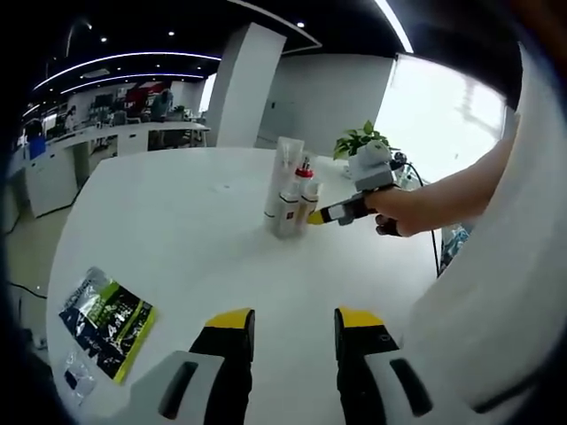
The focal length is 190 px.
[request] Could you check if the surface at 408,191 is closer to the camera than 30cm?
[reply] Yes
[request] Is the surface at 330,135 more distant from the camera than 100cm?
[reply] Yes
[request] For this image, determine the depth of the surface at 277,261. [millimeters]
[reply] Estimated at 309mm.
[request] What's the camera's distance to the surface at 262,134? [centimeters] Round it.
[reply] The surface at 262,134 sits about 342cm away.
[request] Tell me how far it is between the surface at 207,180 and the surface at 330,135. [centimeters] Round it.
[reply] About 256cm, straight-line.
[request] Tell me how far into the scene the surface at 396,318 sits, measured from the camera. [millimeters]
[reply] Its depth is about 250mm.
